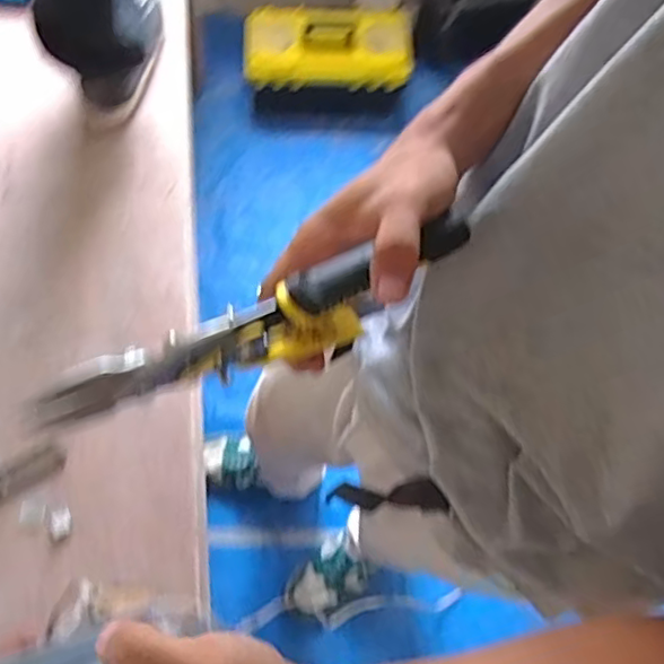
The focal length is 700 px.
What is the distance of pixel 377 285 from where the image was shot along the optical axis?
13.56 inches

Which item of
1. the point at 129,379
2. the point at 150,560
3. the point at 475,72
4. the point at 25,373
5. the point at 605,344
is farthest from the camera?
the point at 25,373

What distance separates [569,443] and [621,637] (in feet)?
0.327

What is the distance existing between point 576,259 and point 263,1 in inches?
71.13

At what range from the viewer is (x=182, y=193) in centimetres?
90.0

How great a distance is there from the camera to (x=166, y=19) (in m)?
0.957

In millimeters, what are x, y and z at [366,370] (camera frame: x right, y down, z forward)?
(25, 30, 549)

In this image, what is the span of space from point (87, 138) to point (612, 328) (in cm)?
75.0

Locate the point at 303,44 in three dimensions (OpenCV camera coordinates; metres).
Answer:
(-0.072, -0.693, 1.669)

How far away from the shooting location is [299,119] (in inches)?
69.41

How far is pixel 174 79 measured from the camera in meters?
0.946

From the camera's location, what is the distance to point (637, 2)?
1.048 ft

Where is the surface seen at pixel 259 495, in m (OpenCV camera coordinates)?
(-0.148, 0.325, 1.384)

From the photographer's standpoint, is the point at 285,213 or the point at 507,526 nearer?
the point at 507,526

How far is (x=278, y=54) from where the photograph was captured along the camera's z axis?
67.44 inches

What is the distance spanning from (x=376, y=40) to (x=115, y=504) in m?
1.368

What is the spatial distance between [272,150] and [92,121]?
3.002 ft

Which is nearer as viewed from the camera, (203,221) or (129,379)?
(129,379)

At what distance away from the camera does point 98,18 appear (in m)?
0.785

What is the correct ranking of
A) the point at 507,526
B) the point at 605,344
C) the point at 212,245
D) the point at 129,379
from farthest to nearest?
the point at 212,245
the point at 507,526
the point at 605,344
the point at 129,379

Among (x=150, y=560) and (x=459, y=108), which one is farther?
(x=150, y=560)

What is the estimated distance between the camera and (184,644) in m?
0.265

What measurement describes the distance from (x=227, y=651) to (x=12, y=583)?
0.485m
